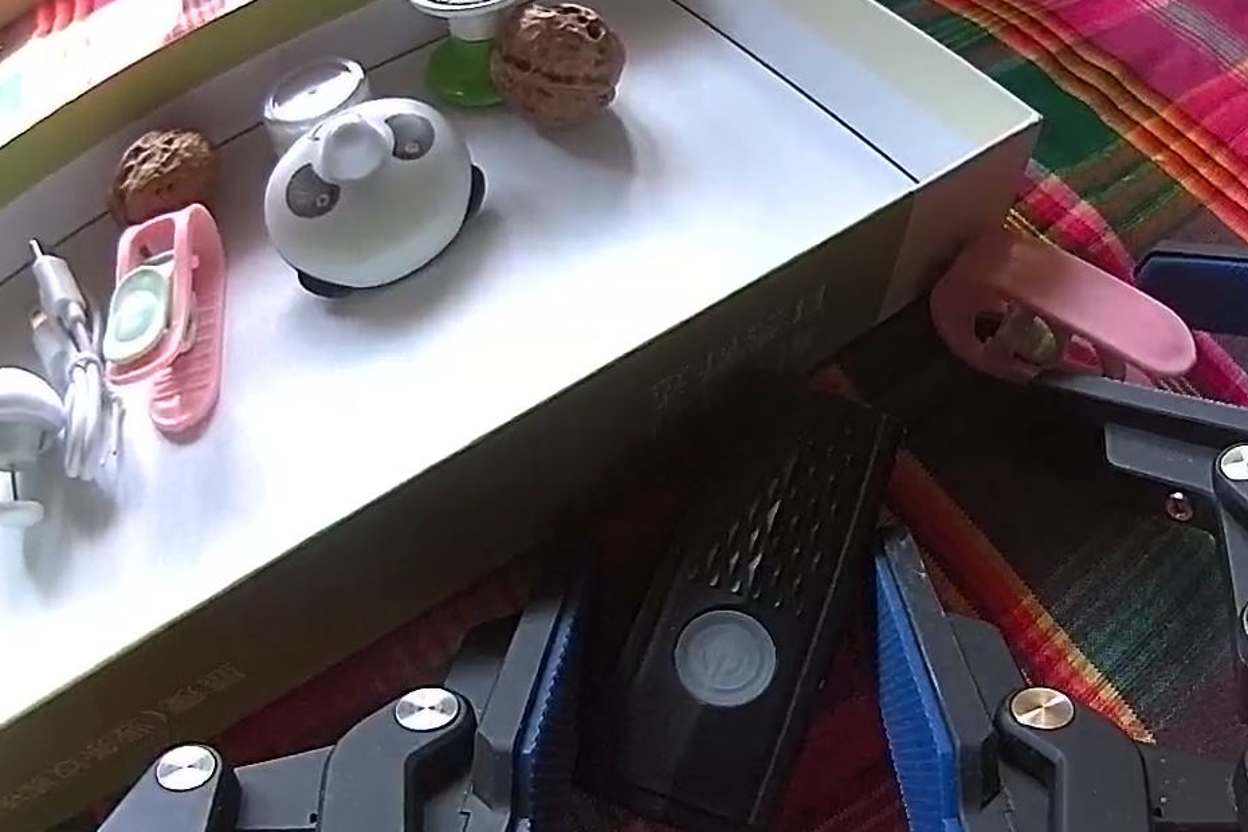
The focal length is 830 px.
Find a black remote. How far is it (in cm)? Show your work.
Location: (738, 621)
Opposite edges: (657, 570), (838, 644)
Apparent size = sqrt((838 - 657)**2 + (644 - 570)**2) = 196 px
Actual size ~ 2.6 cm
Distance = focal length * actual size / apparent size = 830 * 2.6 / 196 = 11.0 cm
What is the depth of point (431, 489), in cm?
9.7
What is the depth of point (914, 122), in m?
0.168
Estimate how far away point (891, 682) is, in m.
0.099
